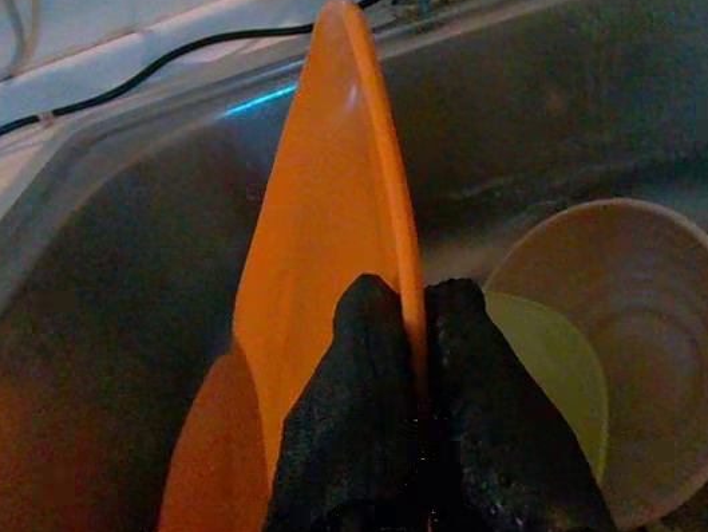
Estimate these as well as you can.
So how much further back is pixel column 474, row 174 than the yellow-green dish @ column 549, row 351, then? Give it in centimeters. 11.0
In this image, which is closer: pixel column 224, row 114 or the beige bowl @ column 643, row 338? beige bowl @ column 643, row 338
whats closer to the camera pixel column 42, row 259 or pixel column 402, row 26 pixel column 42, row 259
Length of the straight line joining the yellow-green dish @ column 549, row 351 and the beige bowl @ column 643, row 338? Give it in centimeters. 5.3
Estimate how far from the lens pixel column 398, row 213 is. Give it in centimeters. 8.8
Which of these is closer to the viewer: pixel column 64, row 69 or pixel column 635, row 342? pixel column 635, row 342
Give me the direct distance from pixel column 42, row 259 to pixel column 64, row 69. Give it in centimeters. 21.3
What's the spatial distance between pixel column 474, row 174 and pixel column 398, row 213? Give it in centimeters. 30.2
